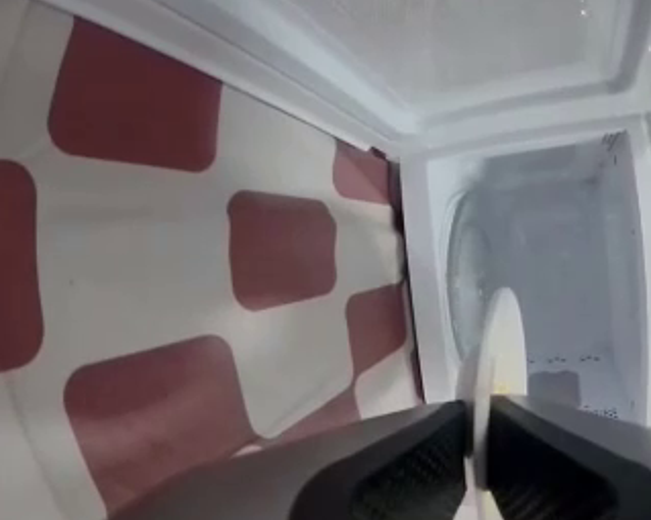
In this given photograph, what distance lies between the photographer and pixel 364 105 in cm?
19.0

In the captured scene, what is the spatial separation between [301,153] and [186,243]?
96 millimetres

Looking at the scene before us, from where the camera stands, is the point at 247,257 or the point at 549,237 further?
the point at 549,237

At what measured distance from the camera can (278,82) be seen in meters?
0.167

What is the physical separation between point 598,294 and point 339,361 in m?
0.395

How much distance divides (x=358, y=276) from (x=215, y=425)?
14.3 centimetres

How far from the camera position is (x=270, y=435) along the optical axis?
0.174m

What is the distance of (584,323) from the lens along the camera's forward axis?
342 mm

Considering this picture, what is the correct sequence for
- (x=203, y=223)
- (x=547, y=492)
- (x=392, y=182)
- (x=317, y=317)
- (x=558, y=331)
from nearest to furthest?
(x=547, y=492) → (x=203, y=223) → (x=317, y=317) → (x=392, y=182) → (x=558, y=331)

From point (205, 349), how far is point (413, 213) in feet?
0.622

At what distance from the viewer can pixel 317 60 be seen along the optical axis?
15.3cm

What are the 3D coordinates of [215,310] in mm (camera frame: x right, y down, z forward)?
(-55, 25, 160)

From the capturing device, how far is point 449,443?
0.088 meters

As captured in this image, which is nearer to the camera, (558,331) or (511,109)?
(511,109)

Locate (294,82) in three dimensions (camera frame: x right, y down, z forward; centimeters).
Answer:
(-2.3, -9.8, 16.7)

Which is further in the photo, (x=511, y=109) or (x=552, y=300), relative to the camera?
(x=552, y=300)

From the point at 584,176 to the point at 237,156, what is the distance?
0.441m

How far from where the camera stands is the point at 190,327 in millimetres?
150

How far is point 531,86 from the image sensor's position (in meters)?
0.141

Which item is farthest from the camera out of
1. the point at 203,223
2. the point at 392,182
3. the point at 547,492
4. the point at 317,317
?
the point at 392,182

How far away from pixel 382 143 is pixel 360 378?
183 millimetres

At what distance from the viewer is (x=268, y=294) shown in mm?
185

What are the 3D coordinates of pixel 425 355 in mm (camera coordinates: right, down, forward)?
(87, 90, 267)
